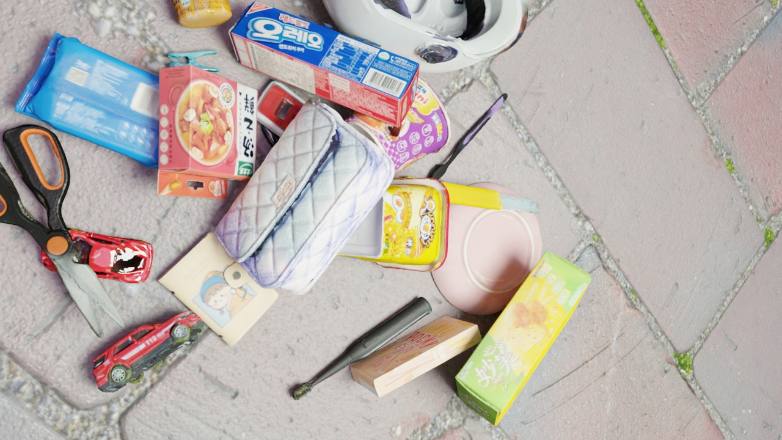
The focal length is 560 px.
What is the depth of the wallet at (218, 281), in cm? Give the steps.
Edge pixels: (184, 255), (256, 322)
Real span ≈ 11.4 cm
Span in the image = sqrt((256 - 184)^2 + (322 - 255)^2) = 98 px
Distance = focal length * real span / span in the image = 560 * 11.4 / 98 = 65.1 cm
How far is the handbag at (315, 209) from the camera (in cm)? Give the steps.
Edge pixels: (361, 132), (251, 277)
Real span ≈ 19.7 cm
Span in the image = sqrt((361 - 251)^2 + (277 - 132)^2) = 182 px
Distance = focal length * real span / span in the image = 560 * 19.7 / 182 = 60.6 cm
